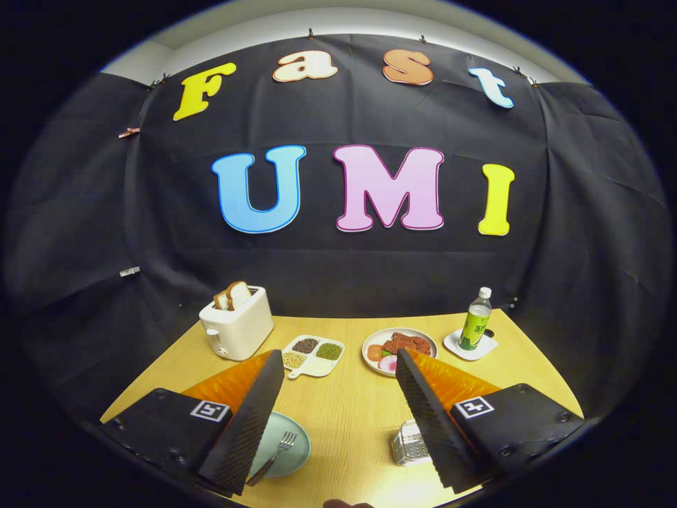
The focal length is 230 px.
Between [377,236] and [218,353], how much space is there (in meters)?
0.627

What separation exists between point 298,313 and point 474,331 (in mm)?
610

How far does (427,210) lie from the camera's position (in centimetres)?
68.7

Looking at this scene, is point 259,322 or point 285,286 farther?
point 285,286

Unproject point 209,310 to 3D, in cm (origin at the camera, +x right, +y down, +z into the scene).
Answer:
(-34.5, 16.9, 53.0)

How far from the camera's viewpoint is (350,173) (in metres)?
0.661

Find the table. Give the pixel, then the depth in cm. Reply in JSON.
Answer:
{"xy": [350, 409], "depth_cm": 37.2}

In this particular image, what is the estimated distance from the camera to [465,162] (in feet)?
2.040

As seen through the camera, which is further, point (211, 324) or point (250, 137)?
point (250, 137)

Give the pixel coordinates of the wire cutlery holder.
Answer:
[410, 444]

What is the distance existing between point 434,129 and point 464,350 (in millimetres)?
758

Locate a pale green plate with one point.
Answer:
[293, 441]

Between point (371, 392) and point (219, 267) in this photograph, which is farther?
point (219, 267)

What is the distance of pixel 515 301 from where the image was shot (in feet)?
2.622

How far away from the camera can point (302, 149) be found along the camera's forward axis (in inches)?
25.13

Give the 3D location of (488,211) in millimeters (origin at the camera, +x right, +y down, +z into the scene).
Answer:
(519, -177, 672)

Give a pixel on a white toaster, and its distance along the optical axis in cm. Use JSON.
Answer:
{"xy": [237, 326], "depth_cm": 51.1}

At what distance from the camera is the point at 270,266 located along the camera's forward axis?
0.776 meters

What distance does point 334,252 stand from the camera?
0.749m

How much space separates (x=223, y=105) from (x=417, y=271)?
3.203 ft

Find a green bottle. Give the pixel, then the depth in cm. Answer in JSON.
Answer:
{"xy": [475, 321], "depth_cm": 45.9}

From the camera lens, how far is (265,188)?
683mm
